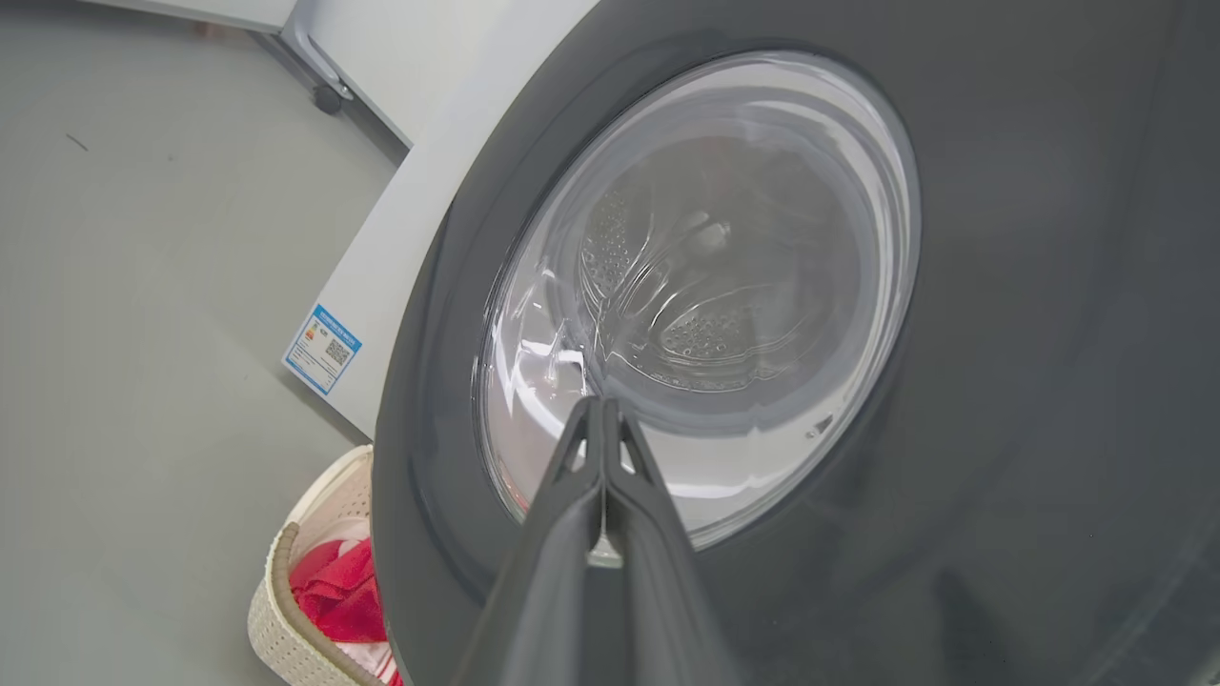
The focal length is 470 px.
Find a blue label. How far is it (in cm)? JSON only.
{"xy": [322, 349], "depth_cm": 51.7}
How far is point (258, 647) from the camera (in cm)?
32.9
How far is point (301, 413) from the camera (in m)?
0.551
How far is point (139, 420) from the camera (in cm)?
43.2
